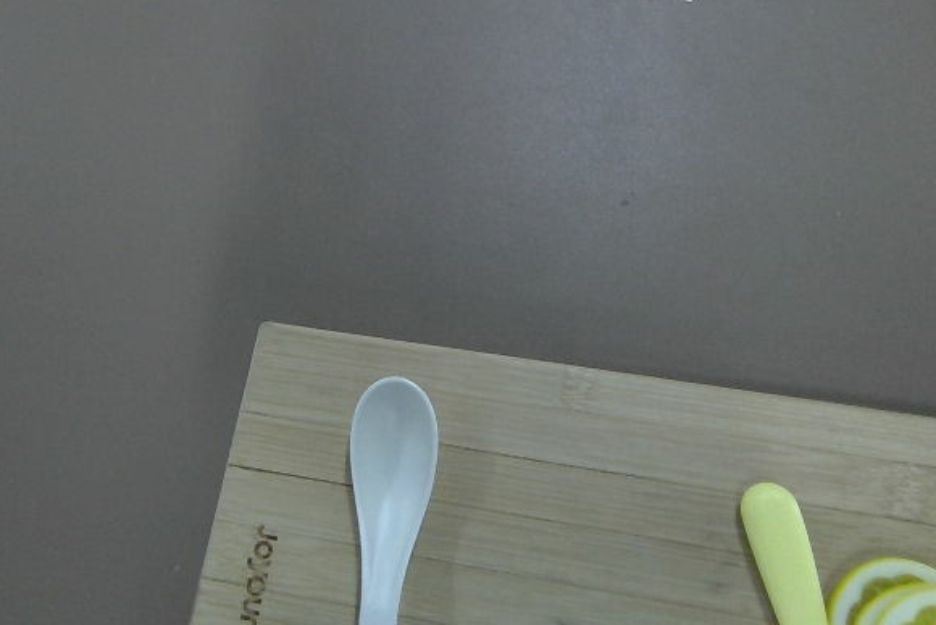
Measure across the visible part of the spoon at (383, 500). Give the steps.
Physical span ≈ 2.9 cm
Endpoints: (355, 500), (428, 500)
Apparent span = 428 - 355 = 73 px
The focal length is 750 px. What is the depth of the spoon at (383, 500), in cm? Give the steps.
Distance from the camera = focal length · physical span / apparent span = 750 · 2.9 / 73 = 29.8 cm
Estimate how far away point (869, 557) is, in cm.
29.0
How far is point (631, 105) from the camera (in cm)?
38.1
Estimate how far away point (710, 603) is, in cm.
28.9
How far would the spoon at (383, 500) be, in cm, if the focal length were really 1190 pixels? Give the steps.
Distance from the camera = focal length · physical span / apparent span = 1190 · 2.9 / 73 = 47.3 cm
